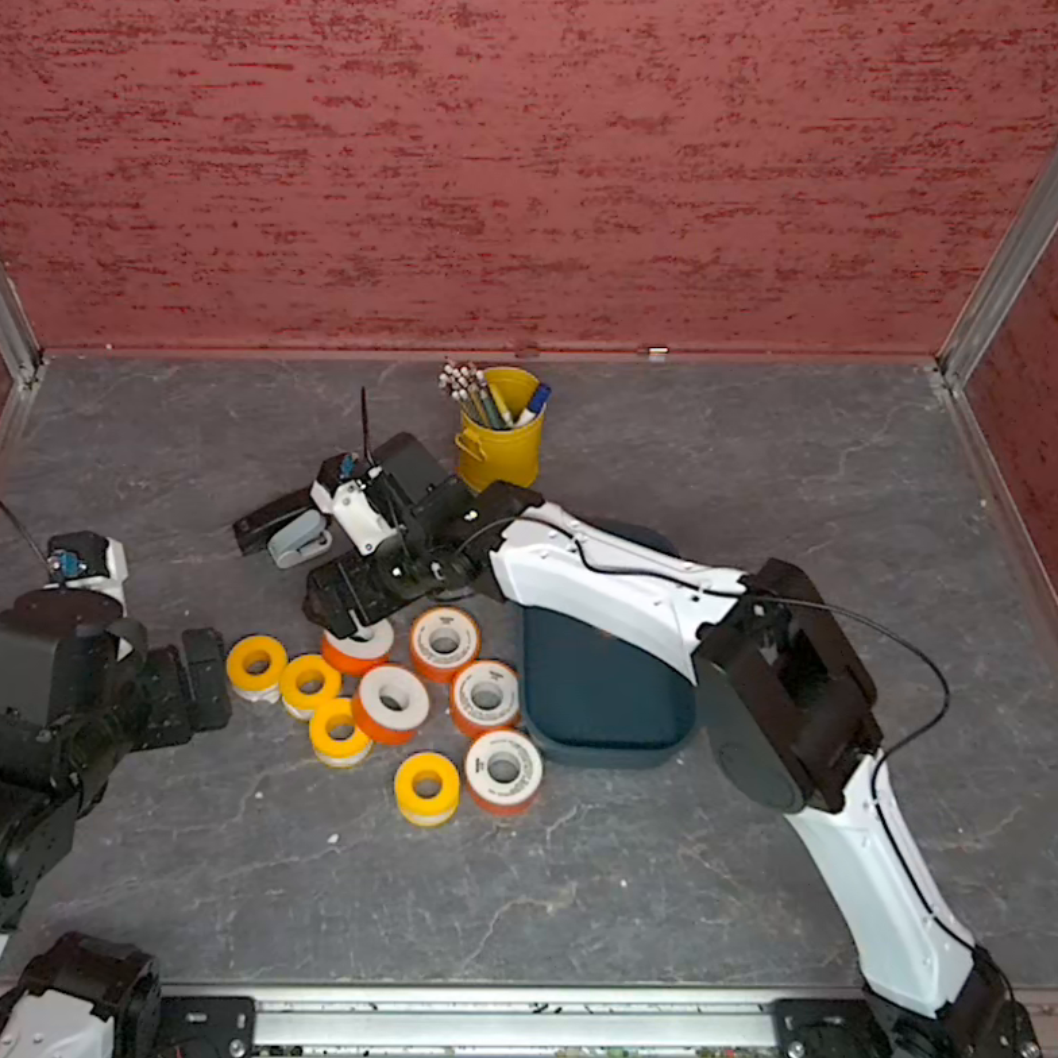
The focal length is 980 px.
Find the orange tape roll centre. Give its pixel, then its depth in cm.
(392, 702), 92.1 cm
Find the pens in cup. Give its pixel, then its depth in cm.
(464, 382), 97.8 cm
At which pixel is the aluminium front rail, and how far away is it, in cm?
(313, 1053), 76.6 cm
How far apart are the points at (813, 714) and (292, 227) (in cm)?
78.4
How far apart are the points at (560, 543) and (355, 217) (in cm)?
57.8
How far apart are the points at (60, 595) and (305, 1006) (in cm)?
44.9
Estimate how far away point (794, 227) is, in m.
1.119
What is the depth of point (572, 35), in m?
0.935
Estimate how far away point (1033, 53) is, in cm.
95.9
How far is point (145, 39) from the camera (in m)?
0.940
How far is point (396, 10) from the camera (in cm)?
91.6
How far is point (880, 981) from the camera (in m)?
0.659
